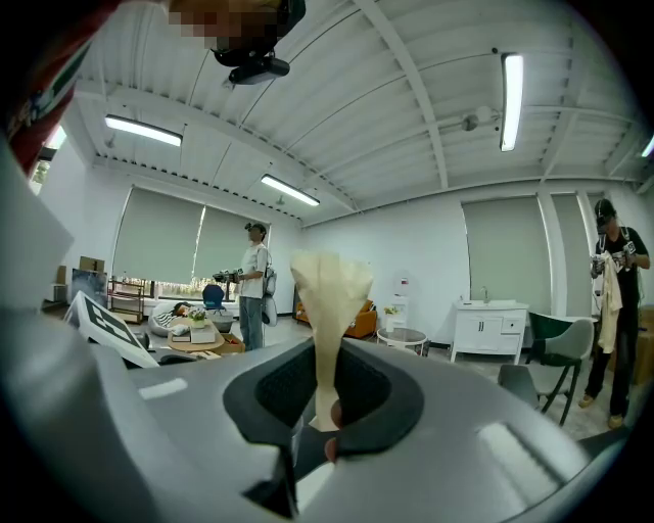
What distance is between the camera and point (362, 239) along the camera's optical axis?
3338mm

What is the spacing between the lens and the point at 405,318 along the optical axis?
7.474 feet

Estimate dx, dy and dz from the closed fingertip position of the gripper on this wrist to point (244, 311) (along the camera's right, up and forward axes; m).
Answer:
(-0.964, -0.532, 1.548)

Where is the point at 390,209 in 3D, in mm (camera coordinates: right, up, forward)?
(1318, 1067, 2958)

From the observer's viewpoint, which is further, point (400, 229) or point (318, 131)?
point (400, 229)

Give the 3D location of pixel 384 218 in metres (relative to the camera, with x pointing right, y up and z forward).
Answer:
(1.201, 0.906, 3.030)

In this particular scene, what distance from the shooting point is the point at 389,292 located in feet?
9.185

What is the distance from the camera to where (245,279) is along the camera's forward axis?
156.6cm

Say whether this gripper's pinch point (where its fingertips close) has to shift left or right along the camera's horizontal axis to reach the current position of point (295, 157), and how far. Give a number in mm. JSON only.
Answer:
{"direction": "left", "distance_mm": 459}

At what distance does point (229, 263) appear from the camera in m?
3.303

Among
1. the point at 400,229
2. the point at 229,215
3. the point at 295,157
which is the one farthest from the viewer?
the point at 229,215

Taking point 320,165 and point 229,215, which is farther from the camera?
point 229,215

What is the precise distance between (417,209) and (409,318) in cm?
201.6

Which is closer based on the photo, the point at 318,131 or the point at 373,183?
the point at 318,131

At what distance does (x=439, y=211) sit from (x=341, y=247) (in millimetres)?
2210

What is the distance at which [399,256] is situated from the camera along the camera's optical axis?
2.758m

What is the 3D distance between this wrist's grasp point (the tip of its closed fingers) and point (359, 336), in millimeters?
2711

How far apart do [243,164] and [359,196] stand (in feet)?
7.564

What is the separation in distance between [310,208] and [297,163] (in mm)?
1734

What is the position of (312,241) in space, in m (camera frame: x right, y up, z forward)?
(-0.423, 0.577, 4.386)

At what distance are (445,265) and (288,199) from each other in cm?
346.5

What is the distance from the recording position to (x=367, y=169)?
223.5cm

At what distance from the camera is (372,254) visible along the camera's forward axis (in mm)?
3127

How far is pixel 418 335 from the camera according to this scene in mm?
1599

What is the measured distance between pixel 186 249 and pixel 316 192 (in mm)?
3039

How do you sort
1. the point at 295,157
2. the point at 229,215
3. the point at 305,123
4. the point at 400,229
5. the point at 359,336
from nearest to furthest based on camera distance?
the point at 305,123 → the point at 295,157 → the point at 359,336 → the point at 400,229 → the point at 229,215

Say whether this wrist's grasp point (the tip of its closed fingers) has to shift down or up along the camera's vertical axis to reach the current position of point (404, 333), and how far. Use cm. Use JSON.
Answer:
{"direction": "down", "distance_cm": 84.6}
